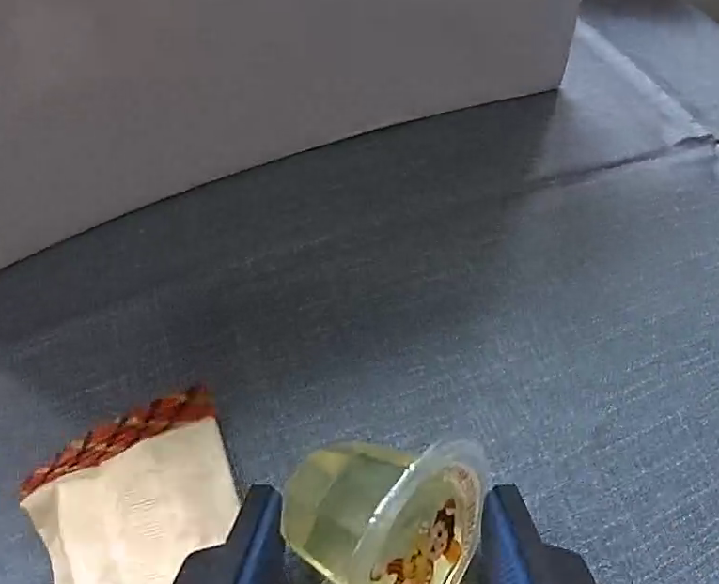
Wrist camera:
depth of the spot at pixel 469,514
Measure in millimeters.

113 mm

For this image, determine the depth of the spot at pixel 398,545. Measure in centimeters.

10.1 cm

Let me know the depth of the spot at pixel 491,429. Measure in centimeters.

14.5 cm

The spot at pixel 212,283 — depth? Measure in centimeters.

17.6 cm

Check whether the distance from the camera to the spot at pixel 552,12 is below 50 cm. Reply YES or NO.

YES

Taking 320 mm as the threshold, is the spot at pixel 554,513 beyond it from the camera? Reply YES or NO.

NO

